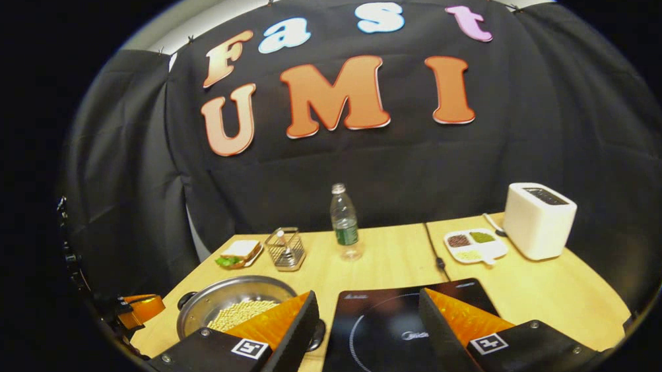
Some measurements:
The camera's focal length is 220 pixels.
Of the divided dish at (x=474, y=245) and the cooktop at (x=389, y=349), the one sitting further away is the divided dish.
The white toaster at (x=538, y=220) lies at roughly 11.6 inches from the camera.
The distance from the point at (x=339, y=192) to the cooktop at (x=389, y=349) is 15.6 inches.
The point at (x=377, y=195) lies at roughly 30.2 inches from the camera.
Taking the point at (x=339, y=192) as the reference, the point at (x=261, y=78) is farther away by 7.6 inches.
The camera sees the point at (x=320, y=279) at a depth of 18.8 inches.
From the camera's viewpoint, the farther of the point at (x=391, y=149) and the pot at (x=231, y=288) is the point at (x=391, y=149).
